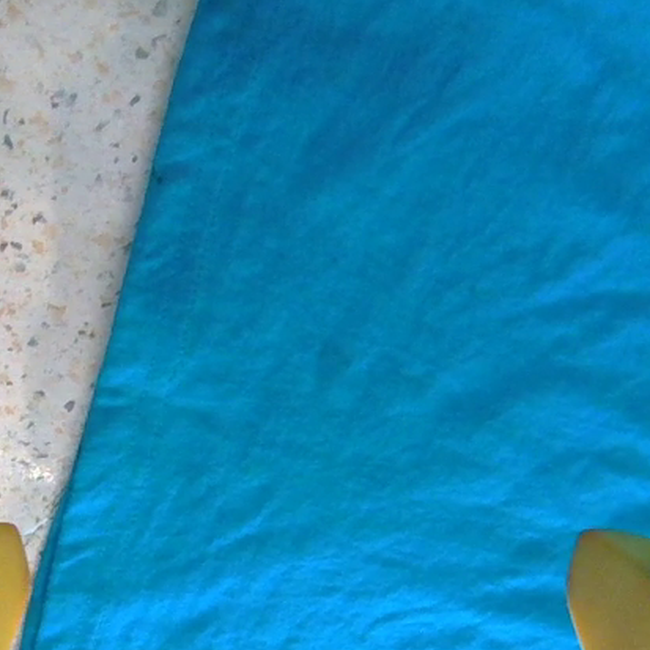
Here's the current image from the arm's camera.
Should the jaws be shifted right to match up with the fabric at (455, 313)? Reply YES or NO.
YES.
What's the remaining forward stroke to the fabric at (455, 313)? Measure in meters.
Close to 0.10 meters.
